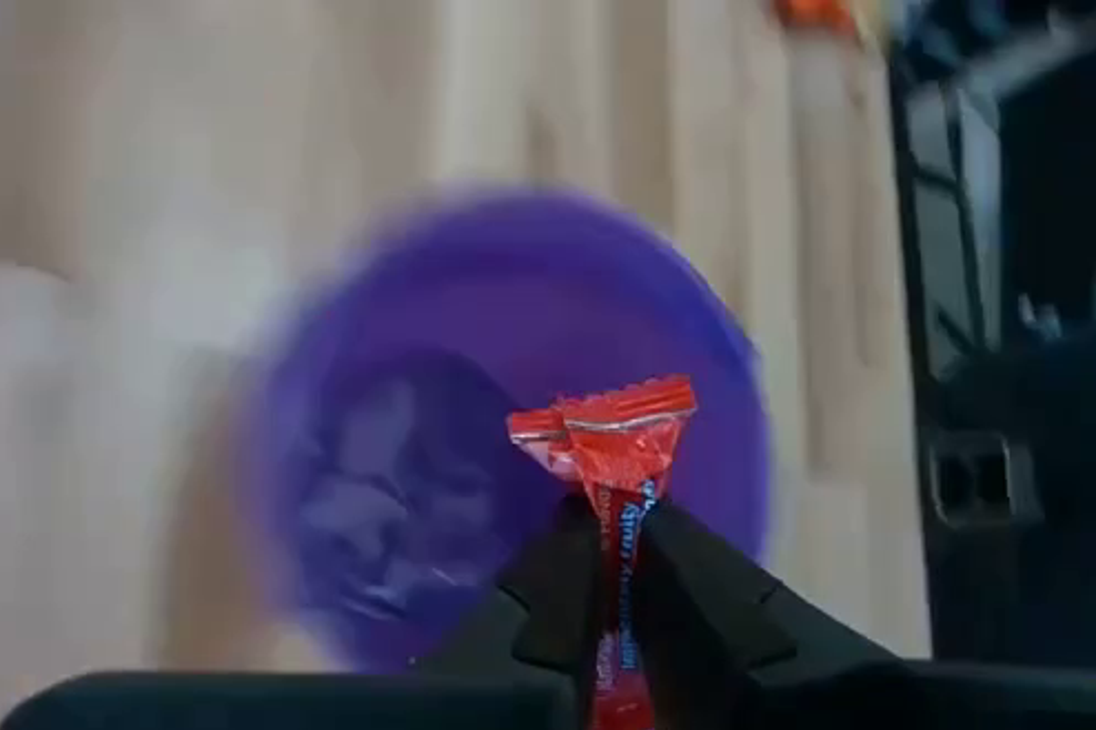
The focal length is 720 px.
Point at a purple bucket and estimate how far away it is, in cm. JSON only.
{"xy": [515, 300], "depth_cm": 24.0}
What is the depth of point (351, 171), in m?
0.292
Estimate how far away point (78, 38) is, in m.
0.251
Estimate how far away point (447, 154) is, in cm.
31.5
